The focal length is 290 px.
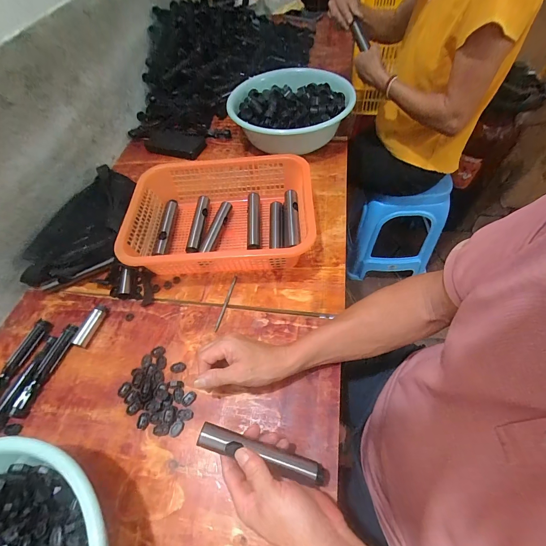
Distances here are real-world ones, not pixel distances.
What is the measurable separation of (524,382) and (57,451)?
1.454 ft

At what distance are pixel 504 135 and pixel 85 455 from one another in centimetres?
131.0

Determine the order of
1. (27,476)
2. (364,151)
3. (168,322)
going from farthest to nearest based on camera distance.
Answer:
1. (364,151)
2. (168,322)
3. (27,476)

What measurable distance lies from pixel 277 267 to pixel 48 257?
399 mm

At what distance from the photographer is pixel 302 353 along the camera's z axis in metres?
0.398

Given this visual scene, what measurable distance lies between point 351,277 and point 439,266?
0.333 meters

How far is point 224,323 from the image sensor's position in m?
0.491

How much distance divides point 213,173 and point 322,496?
0.557m

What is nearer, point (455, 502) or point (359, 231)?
point (455, 502)

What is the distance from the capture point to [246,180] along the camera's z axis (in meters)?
0.607

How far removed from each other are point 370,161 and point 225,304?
2.180 ft

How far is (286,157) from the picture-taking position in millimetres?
570

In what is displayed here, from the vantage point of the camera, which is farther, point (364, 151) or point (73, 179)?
point (364, 151)

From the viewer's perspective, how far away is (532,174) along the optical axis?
3.774 ft

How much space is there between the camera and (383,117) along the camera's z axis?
0.786 meters

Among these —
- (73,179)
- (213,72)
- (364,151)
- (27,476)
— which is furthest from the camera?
(364,151)

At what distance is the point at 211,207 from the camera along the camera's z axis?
62.6 centimetres

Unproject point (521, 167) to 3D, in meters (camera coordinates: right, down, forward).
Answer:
(0.965, -0.410, 1.122)

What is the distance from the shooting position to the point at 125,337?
0.490 meters

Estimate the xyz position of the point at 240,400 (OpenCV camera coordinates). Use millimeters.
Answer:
(-48, 184, 417)

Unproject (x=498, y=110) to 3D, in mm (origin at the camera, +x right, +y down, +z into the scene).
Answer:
(665, -480, 851)

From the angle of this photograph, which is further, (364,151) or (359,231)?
(359,231)

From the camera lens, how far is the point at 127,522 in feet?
1.149
